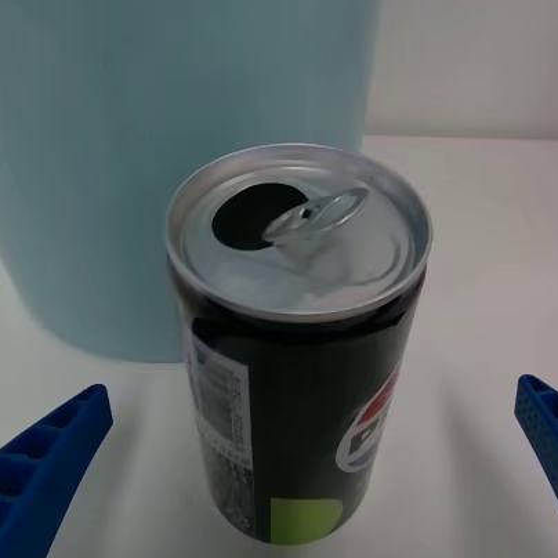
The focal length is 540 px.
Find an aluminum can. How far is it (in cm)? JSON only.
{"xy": [300, 337], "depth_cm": 9.4}
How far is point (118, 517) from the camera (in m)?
0.158
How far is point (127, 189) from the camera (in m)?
0.149
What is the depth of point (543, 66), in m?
0.312
